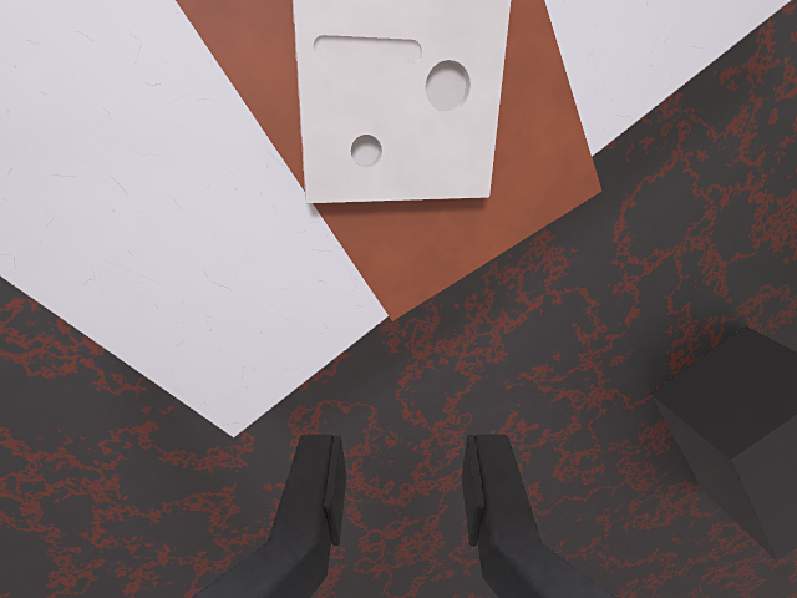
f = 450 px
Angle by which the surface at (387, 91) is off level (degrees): 0
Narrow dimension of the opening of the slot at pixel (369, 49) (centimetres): 1.7
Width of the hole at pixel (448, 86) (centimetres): 4.1
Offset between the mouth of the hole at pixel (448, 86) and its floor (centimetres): 1.2
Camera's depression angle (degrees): 61
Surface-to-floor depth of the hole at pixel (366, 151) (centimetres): 1.5
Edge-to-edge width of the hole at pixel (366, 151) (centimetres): 2.8
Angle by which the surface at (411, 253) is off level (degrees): 0
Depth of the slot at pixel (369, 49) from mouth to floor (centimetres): 0.4
